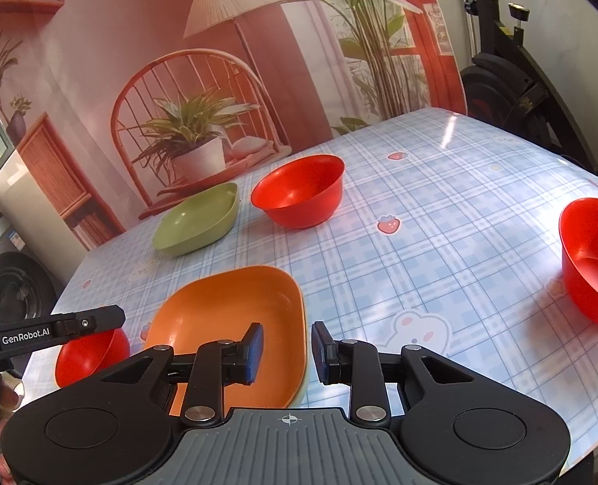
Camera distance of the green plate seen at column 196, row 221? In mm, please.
472 mm or so.
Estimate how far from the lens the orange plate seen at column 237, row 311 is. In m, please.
Looks like 0.260 m.
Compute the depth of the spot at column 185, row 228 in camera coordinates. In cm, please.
The spot at column 185, row 228 sits about 46.8 cm away.
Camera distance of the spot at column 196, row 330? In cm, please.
Depth: 25.8 cm.
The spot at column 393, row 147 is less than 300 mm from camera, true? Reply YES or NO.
NO
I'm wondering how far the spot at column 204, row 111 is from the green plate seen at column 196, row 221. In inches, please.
Around 12.8 in, point to point.
